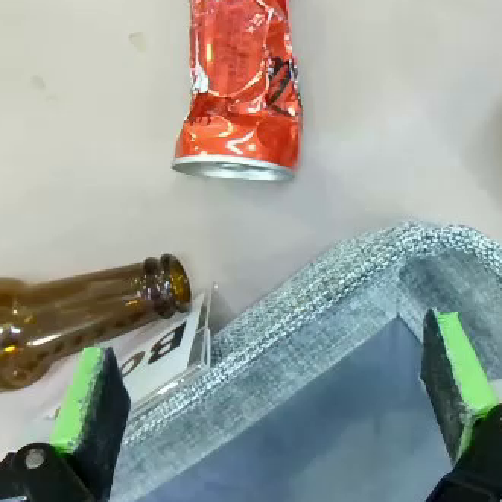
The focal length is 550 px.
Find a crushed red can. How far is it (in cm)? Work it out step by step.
Pixel: (241, 38)
Opposite edges: (188, 35), (290, 42)
Size in the image = sqrt((290 - 188)^2 + (42 - 35)^2) = 102 px
Real size: about 4.3 cm
Distance = focal length * real size / size in the image = 550 * 4.3 / 102 = 23.2 cm
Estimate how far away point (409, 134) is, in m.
0.245
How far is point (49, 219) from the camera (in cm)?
26.9
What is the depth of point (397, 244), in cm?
16.9
